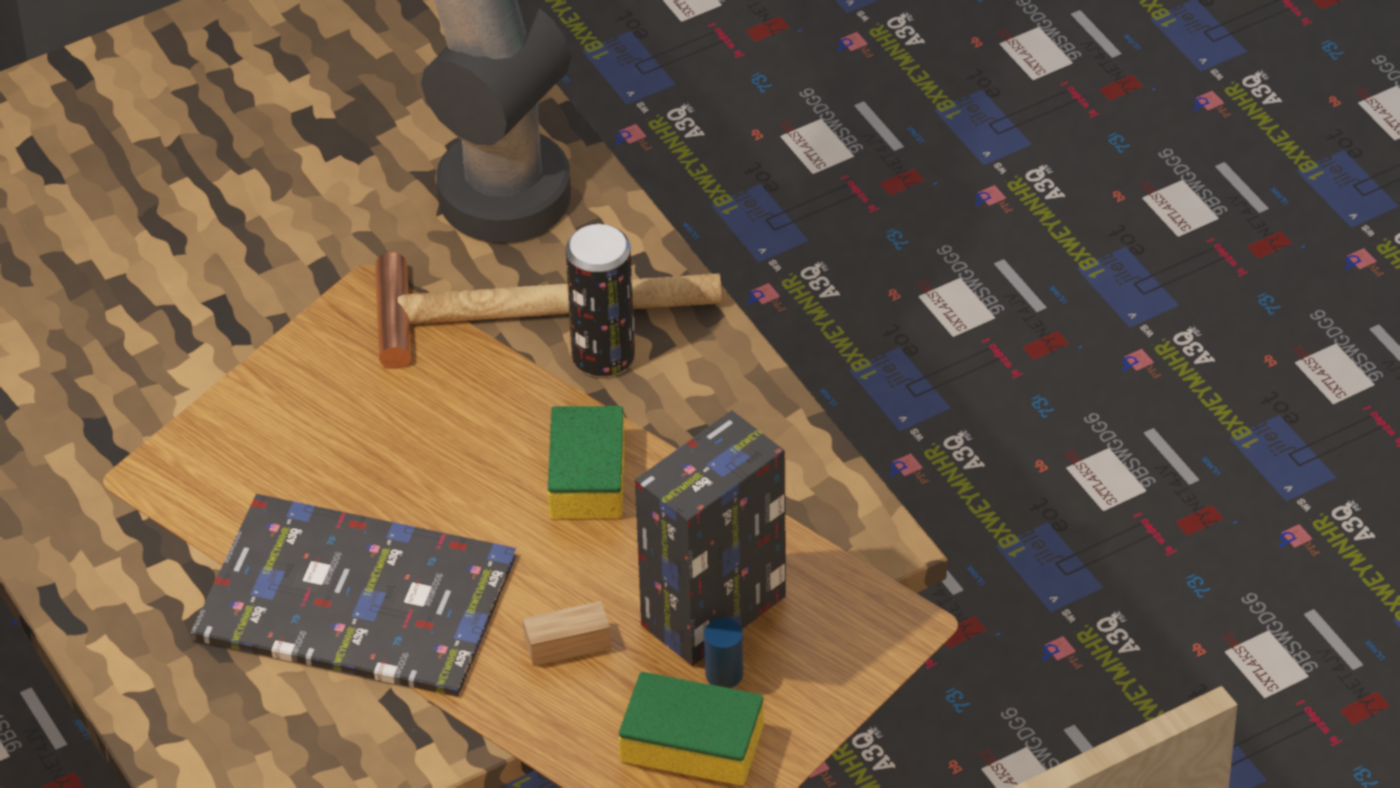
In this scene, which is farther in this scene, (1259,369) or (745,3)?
(745,3)

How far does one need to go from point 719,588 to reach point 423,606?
0.245 m

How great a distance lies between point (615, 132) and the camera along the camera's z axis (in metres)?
4.957

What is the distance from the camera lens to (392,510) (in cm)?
379.9

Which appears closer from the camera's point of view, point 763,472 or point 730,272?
point 763,472

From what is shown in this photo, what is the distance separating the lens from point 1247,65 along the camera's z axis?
16.435 ft

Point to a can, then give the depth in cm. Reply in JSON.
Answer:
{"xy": [600, 300], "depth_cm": 382.4}

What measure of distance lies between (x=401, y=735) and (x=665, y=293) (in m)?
0.494

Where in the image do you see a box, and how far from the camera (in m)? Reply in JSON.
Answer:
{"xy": [711, 534], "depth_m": 3.591}

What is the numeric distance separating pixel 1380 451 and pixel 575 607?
121.9 cm

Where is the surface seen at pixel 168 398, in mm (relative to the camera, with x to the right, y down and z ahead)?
(-440, 4, 3890)

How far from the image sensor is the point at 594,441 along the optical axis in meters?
3.794

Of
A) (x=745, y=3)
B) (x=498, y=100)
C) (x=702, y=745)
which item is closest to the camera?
(x=702, y=745)

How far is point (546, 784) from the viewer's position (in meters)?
4.368

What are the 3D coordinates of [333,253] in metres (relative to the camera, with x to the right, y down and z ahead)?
(-0.312, -0.120, 4.000)

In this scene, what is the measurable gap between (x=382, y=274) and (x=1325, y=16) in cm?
148.8

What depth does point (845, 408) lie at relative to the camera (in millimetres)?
4683

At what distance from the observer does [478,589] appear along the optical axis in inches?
146.77

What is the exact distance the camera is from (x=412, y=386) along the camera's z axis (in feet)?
12.768
